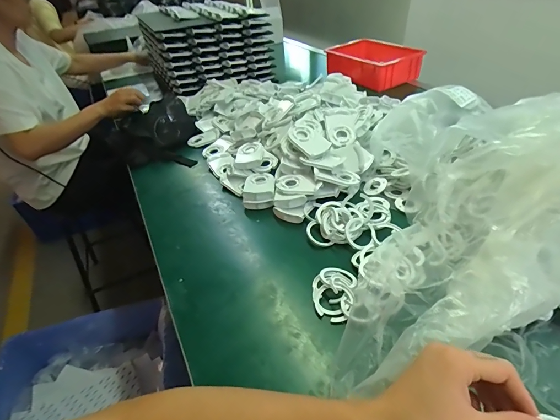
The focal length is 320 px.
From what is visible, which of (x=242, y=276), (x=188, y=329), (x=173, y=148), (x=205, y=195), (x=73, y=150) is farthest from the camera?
(x=73, y=150)

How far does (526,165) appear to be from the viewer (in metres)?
0.400

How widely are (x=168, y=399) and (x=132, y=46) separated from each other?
173.4 cm

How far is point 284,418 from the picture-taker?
0.272 m

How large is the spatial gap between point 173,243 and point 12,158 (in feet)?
2.402

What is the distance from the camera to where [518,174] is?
1.328 feet

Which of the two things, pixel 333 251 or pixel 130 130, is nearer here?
pixel 333 251

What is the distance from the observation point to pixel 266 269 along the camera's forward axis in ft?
1.574

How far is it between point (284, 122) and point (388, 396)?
0.602 meters

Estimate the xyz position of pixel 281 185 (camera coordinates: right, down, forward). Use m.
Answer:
(0.004, -0.045, 0.583)

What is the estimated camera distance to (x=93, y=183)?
42.73 inches

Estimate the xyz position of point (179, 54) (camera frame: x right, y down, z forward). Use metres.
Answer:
(-0.322, -0.497, 1.029)

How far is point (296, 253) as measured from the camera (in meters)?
0.500

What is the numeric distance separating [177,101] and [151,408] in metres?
0.803

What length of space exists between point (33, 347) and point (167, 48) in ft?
3.544

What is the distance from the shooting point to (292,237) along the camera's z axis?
0.527 metres

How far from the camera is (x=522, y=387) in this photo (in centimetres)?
24.6

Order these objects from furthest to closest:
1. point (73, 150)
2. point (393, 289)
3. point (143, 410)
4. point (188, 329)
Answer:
point (73, 150)
point (188, 329)
point (393, 289)
point (143, 410)

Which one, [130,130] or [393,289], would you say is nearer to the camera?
[393,289]

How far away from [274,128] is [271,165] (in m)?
0.104

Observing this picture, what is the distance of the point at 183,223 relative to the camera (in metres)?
0.573

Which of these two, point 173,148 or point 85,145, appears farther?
point 85,145

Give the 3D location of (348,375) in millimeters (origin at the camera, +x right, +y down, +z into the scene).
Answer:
(73, 177, 339)
